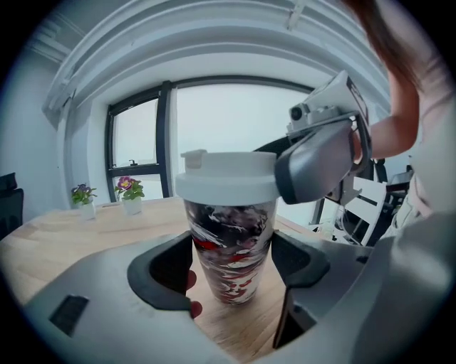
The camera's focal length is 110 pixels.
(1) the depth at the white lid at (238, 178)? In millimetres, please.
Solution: That's 41 mm.
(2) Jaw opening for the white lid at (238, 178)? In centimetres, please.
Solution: That'd be about 2.0 cm.
